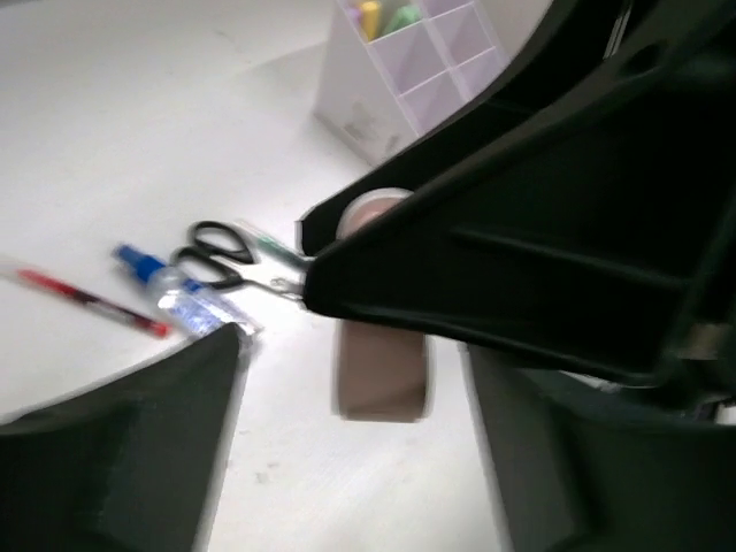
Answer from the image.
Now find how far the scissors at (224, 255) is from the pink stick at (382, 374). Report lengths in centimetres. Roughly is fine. 30
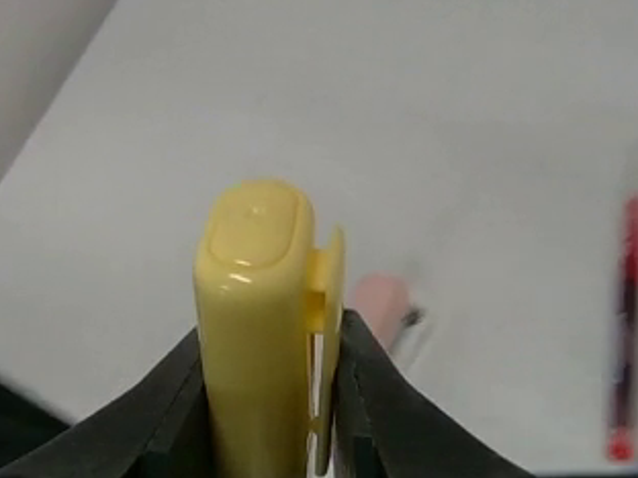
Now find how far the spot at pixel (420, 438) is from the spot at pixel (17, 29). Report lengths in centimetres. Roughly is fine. 70
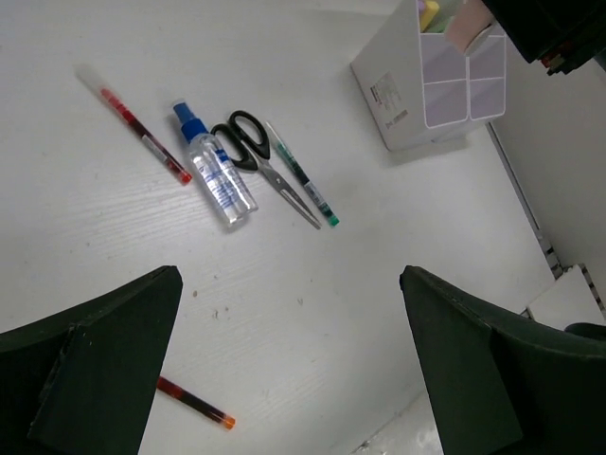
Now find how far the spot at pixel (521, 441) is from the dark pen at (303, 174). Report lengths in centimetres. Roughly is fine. 37
